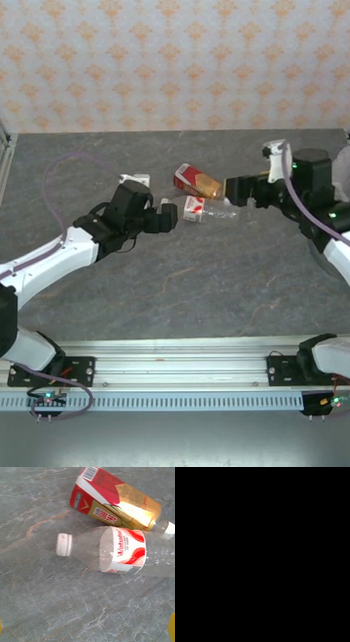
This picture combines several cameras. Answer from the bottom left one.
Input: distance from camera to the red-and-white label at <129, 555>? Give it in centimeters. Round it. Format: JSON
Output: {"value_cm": 23}
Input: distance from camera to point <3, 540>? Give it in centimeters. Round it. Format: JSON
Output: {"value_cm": 25}
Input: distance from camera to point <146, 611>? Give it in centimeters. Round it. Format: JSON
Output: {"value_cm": 27}
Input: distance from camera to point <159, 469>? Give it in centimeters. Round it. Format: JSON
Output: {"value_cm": 42}
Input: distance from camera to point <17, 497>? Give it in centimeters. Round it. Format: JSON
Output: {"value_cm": 28}
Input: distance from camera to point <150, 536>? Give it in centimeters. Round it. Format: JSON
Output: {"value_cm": 25}
